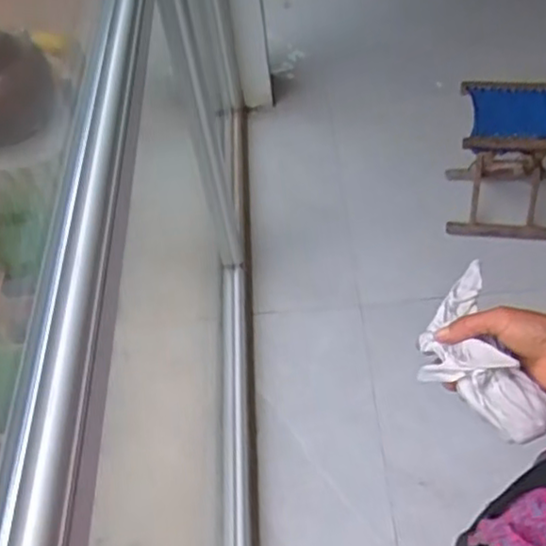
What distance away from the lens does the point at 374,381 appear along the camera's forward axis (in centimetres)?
170.9

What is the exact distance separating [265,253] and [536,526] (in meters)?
1.468

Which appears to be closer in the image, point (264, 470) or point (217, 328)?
point (264, 470)

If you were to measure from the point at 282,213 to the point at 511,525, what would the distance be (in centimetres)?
156.8

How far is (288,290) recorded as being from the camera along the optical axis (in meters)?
1.829

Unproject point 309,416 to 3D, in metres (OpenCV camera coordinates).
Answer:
(0.089, 0.348, 1.668)

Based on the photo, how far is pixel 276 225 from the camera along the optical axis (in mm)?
1965

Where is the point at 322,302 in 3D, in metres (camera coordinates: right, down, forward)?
(0.131, 0.078, 1.827)

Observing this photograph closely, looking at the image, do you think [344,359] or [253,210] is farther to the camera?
[253,210]

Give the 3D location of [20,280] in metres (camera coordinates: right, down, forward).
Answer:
(-0.702, 0.021, 1.882)

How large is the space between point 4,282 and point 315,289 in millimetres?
855

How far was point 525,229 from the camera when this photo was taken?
6.207 feet

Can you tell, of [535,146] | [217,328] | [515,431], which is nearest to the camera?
[515,431]

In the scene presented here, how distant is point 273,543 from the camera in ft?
4.886

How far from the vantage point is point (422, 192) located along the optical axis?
2018 mm

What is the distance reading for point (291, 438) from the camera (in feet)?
5.356

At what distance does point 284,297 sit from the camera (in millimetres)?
1817

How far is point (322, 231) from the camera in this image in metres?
1.961

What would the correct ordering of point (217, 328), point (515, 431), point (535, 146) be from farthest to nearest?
1. point (217, 328)
2. point (535, 146)
3. point (515, 431)

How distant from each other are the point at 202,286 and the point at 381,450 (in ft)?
2.059

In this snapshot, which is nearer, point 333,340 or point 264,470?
point 264,470

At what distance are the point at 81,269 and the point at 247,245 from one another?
1.291 meters

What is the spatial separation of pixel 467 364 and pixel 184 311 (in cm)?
128.2
